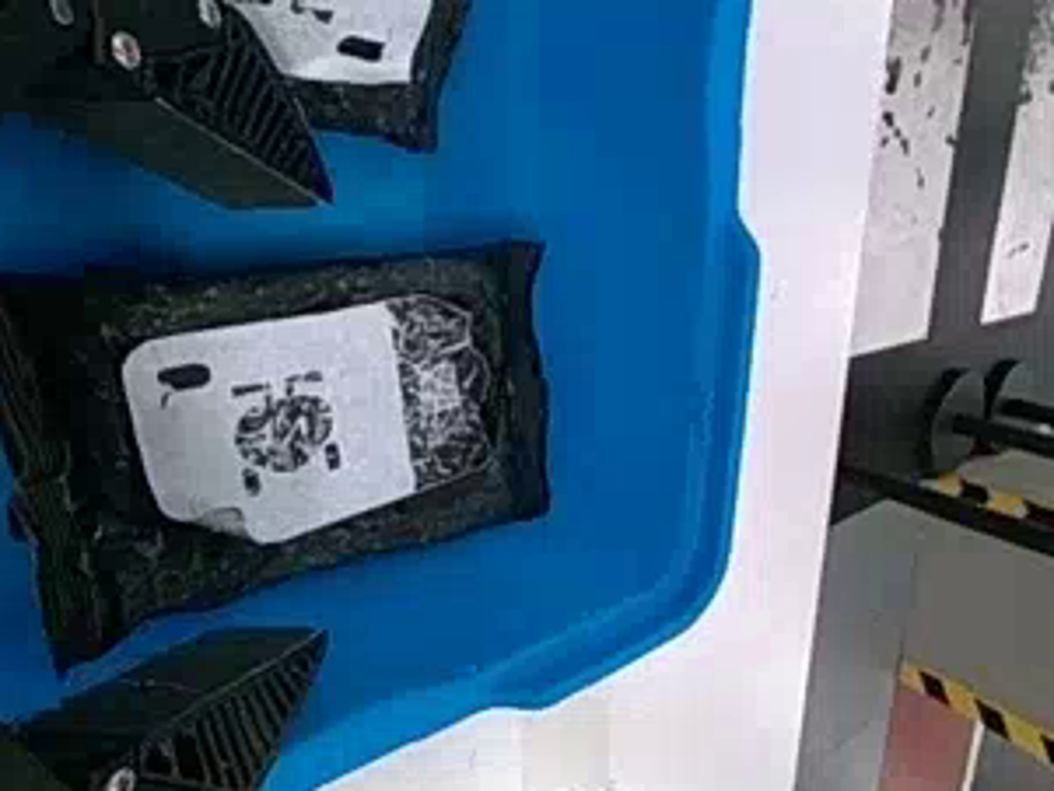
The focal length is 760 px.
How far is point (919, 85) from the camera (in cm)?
172.7
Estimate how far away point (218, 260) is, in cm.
19.3
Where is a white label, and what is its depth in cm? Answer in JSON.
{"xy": [264, 400], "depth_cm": 18.4}
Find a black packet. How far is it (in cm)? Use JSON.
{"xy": [134, 568], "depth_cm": 17.4}
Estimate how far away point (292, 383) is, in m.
0.19
